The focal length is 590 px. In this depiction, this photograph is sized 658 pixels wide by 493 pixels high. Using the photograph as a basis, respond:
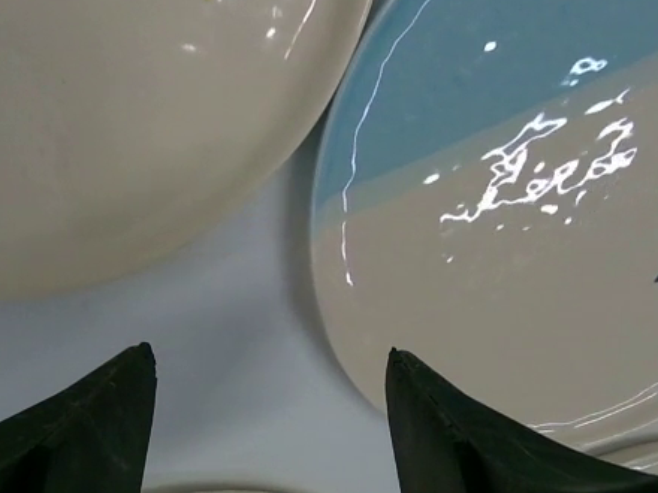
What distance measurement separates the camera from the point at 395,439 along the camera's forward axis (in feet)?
0.441

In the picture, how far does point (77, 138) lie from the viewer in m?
0.159

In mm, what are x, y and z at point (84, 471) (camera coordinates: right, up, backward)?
(-41, -38, -93)

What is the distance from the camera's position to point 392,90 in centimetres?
17.6

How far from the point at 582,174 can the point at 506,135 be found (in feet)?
0.109

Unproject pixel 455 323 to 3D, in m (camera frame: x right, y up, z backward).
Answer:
(0.045, -0.028, -0.211)

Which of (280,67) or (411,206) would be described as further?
(411,206)

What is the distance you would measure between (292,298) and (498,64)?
9.6 cm

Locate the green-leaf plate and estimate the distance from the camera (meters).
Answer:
(41, 93), 0.153 meters

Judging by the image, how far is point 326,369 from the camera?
206mm

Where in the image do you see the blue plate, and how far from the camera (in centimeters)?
[564, 199], 20.4 centimeters

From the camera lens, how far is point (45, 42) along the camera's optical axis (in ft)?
0.490

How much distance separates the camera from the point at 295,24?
6.42 inches

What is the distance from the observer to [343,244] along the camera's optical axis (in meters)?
0.190

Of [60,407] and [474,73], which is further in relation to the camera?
[474,73]

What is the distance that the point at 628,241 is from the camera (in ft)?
0.712

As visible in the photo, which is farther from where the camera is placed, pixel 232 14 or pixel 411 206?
pixel 411 206

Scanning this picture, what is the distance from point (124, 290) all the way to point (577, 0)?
16.1cm

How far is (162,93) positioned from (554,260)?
0.143 m
